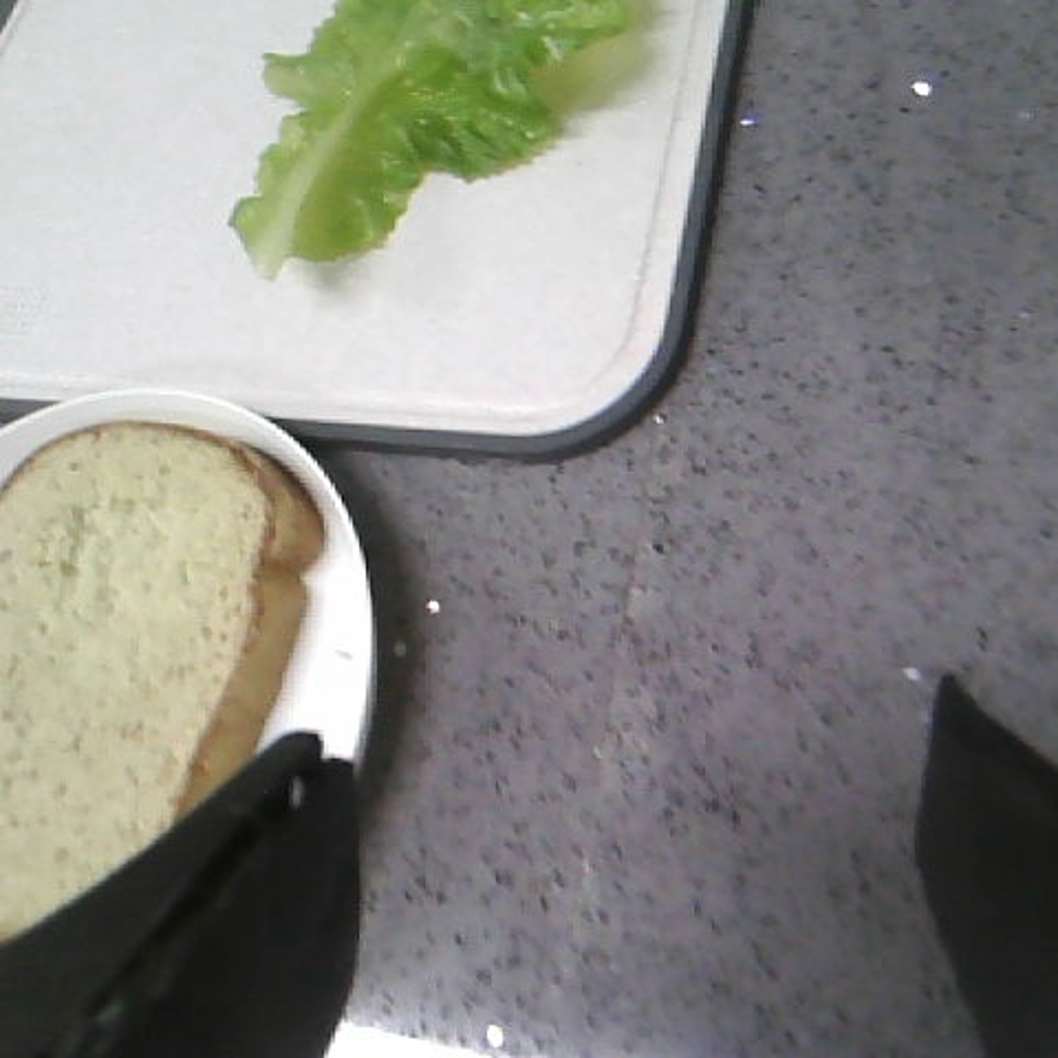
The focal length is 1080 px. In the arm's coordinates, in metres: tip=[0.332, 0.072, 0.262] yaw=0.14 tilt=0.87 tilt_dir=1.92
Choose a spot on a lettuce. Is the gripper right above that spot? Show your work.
Lettuce: at (430, 98)
Going straight down, the gripper lands at: (806, 943)
Error right in the image ≈ -0.091 m
Error up in the image ≈ 0.257 m
Image right, in the arm's axes = (cos(yaw), sin(yaw)) = (cos(0.14), sin(0.14)) = (0.990, 0.140)
Image up, in the arm's axes = (-sin(yaw), cos(yaw)) = (-0.140, 0.990)
Move = error right · image right + error up · image up = -0.091 · (0.990, 0.140) + 0.257 · (-0.140, 0.990) = (-0.126, 0.242) m
Target = tip + move = (0.332, 0.072) + (-0.126, 0.242) = (0.206, 0.314) m
Length of the move = √((-0.126)² + 0.242²) = 0.273 m
Lined up (within 0.02 m)? 0.273 ≥ 0.02, so no
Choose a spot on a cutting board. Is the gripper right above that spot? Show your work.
Cutting board: at (351, 289)
Going straight down, the gripper lands at: (806, 943)
Error right in the image ≈ -0.124 m
Error up in the image ≈ 0.201 m
Image right, in the arm's axes = (cos(yaw), sin(yaw)) = (cos(0.14), sin(0.14)) = (0.990, 0.140)
Image up, in the arm's axes = (-sin(yaw), cos(yaw)) = (-0.140, 0.990)
Move = error right · image right + error up · image up = -0.124 · (0.990, 0.140) + 0.201 · (-0.140, 0.990) = (-0.151, 0.182) m
Target = tip + move = (0.332, 0.072) + (-0.151, 0.182) = (0.181, 0.254) m
Length of the move = √((-0.151)² + 0.182²) = 0.236 m
Lined up (within 0.02 m)? 0.236 ≥ 0.02, so no
